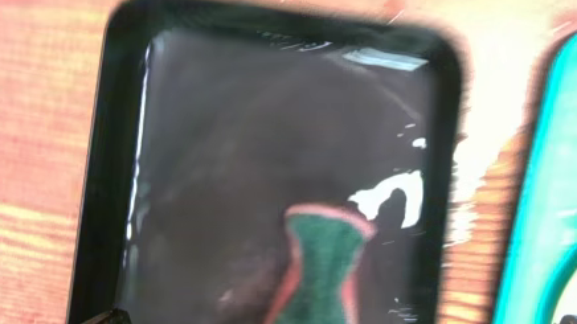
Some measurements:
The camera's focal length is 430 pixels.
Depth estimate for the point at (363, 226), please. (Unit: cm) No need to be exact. 25 centimetres
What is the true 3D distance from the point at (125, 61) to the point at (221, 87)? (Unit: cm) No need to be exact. 5 centimetres
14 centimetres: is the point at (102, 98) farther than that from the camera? Yep
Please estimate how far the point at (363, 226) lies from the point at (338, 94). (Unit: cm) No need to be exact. 8 centimetres
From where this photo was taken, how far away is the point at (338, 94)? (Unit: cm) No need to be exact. 25 centimetres
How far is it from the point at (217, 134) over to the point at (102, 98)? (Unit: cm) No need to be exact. 6 centimetres
